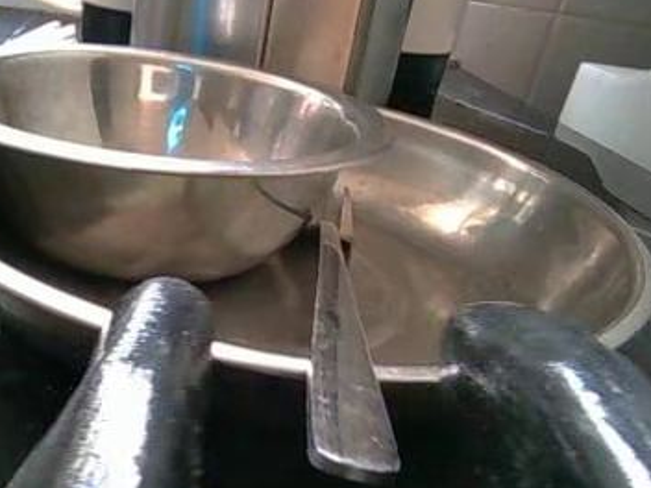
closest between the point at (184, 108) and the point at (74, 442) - the point at (74, 442)
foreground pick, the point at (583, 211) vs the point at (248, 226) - the point at (248, 226)
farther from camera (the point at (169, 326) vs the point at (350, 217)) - the point at (350, 217)
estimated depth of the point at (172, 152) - 23.2 cm
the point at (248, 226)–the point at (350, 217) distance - 5.5 cm
